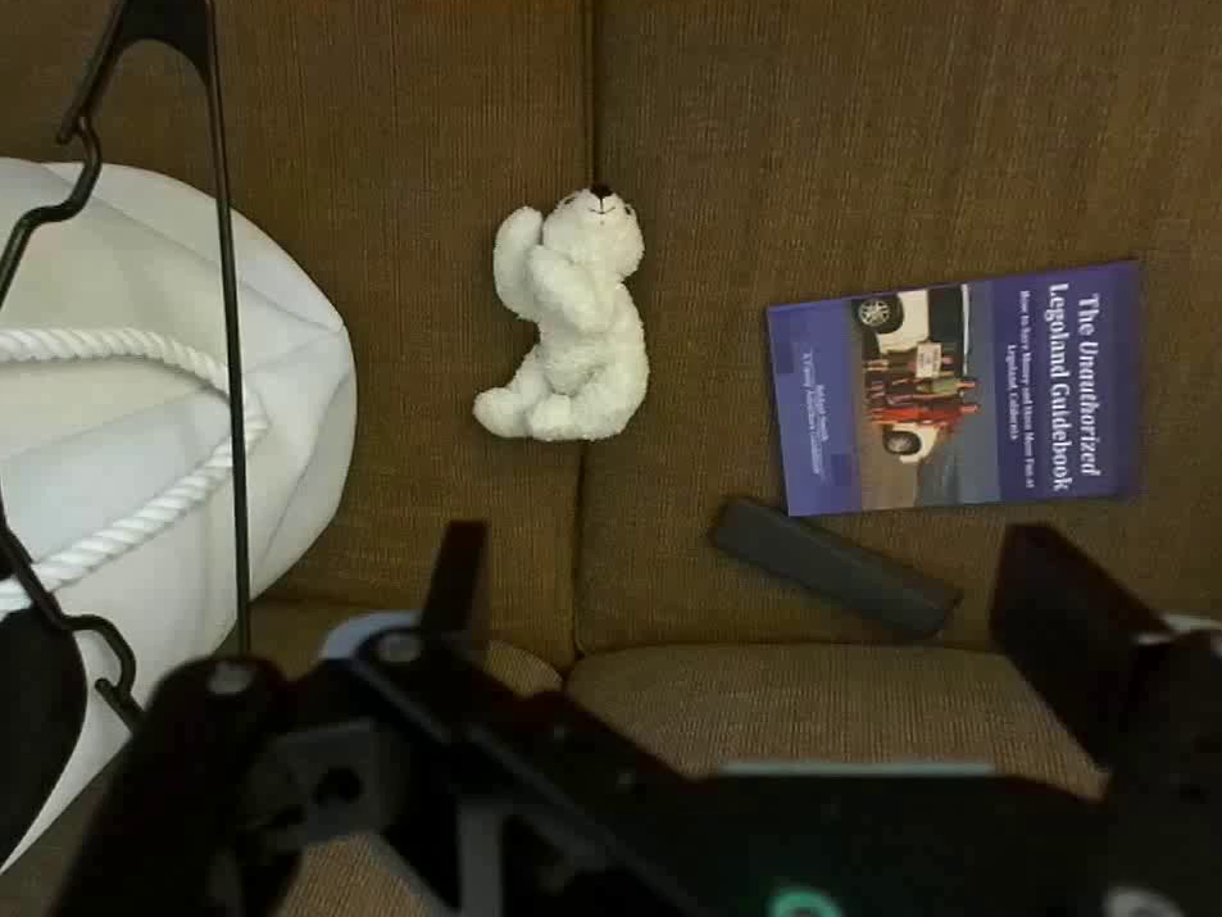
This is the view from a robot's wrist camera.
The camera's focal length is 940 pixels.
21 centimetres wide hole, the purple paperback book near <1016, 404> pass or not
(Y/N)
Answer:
Y.
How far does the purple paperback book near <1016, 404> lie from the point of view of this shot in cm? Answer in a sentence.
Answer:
From the lens, the purple paperback book near <1016, 404> is about 62.6 centimetres away.
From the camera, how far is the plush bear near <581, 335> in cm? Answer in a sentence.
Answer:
The plush bear near <581, 335> appears at a camera distance of 63.5 centimetres.
